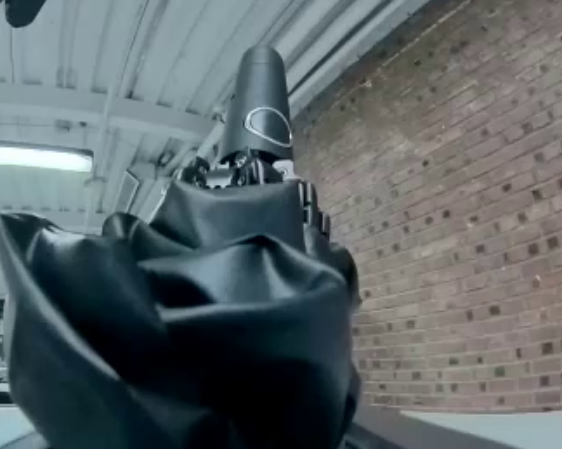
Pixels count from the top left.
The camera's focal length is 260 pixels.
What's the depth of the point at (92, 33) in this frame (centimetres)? around 111.5 centimetres
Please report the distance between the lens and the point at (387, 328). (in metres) around 1.199 metres
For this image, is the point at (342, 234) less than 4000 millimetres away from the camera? yes
